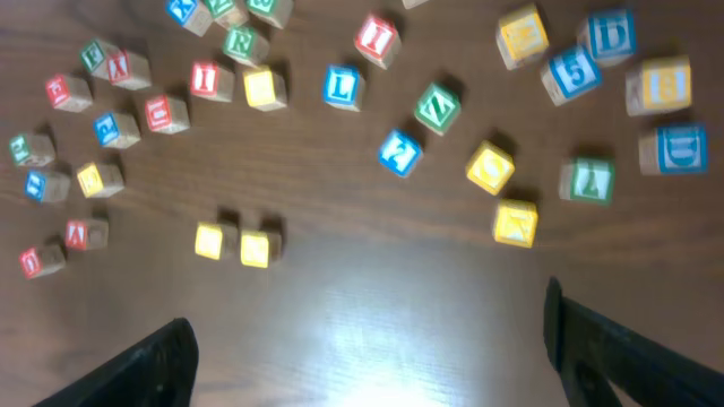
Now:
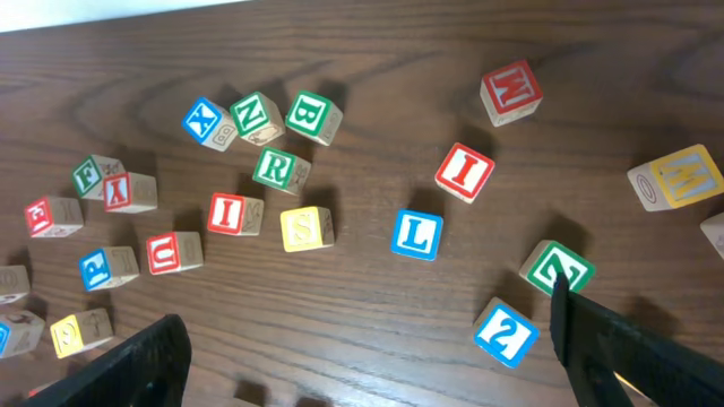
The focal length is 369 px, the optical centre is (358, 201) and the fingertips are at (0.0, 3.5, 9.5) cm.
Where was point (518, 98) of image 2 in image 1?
out of view
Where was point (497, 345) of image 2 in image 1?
[393, 162]
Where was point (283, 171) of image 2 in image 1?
[246, 45]
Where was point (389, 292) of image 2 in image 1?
[327, 138]
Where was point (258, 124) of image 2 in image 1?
[226, 9]
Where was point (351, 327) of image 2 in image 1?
[300, 166]
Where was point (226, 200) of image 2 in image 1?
[204, 70]
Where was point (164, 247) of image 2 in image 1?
[159, 108]
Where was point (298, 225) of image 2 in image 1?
[257, 85]
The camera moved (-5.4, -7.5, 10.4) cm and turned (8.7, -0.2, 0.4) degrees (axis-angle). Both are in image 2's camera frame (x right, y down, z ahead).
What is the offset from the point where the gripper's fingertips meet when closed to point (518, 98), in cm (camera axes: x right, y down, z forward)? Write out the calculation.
Same point in image 1: out of view, so can't triangulate
Depth by eye ≈ 23.9 cm
Right of the camera = (x − centre x) × depth ÷ focal length = (518 − 358) × 23.9 ÷ 369 = 10.4 cm
Down from the camera = (y − centre y) × depth ÷ focal length = (98 − 201) × 23.9 ÷ 369 = -6.7 cm
From the fingertips = (right, down, depth) − fingertips = (10.4, -6.7, 23.9) − (0.0, 3.5, 9.5) = (10.4, -10.2, 14.4) cm
If I closed now, would that point be between the fingertips? no
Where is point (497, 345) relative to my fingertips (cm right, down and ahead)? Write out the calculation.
Same point in image 1: (393, 162)
Lens distortion: small
Corrected for the turn = (393, 162) rotated by (-8.7, 0.2, -0.4) degrees = (394, 218)
Parallax in y = 218 − 345 = -127 px
Pixels from centre = 218 − 201 = 17 px
Depth = (focal length × move down − pixels from centre × move ahead) ÷ parallax = (369 × (-7.5) − 17 × 10.4) ÷ (-127) = (-2767.5 − 176.8) ÷ (-127) = -2944.3 ÷ (-127) = 23.2 cm
Right of the camera = (x − centre x) × depth ÷ focal length = (497 − 358) × 23.2 ÷ 369 = 8.7 cm
Down from the camera = (y − centre y) × depth ÷ focal length = (345 − 201) × 23.2 ÷ 369 = 9.1 cm
From the fingertips = (right, down, depth) − fingertips = (8.7, 9.1, 23.2) − (0.0, 3.5, 9.5) = (8.7, 5.6, 13.7) cm
If I closed now, would that point be between the fingertips? no
